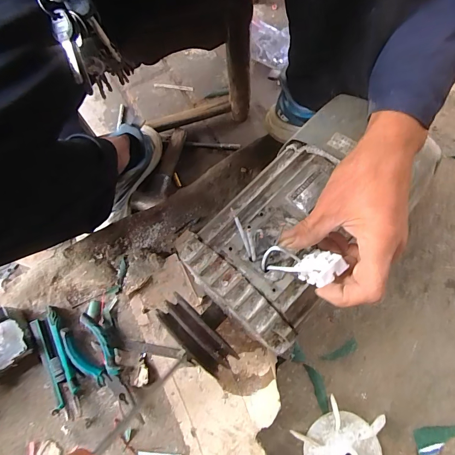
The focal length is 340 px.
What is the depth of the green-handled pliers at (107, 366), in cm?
45.1
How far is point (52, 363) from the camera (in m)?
0.45
